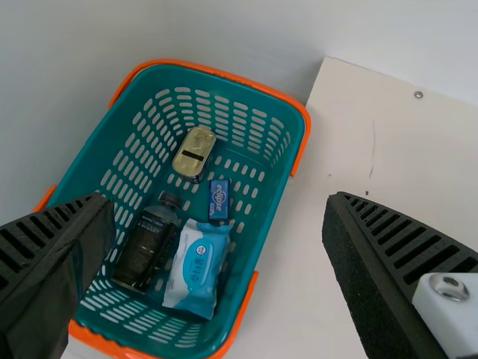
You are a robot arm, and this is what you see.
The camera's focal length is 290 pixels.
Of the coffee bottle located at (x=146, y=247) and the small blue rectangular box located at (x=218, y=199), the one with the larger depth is the small blue rectangular box.
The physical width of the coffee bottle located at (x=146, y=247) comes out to 8.1 cm.
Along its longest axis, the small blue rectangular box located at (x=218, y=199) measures 7.7 cm.
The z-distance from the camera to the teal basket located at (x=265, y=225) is 33.7 cm.
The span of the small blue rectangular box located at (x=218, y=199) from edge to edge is 3.5 cm.
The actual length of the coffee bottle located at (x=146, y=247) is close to 16.3 cm.
